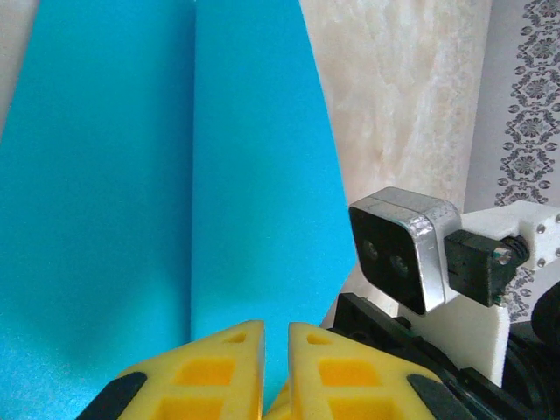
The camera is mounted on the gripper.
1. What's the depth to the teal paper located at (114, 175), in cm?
The teal paper located at (114, 175) sits about 8.7 cm away.
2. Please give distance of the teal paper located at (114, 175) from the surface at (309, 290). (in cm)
It's about 5.9 cm.
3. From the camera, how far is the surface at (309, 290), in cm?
Roughly 9.4 cm.
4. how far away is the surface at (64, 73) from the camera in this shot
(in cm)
It's 7.7 cm away.
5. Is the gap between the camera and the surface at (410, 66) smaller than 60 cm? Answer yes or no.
Yes
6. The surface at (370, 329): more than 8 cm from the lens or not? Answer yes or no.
Yes
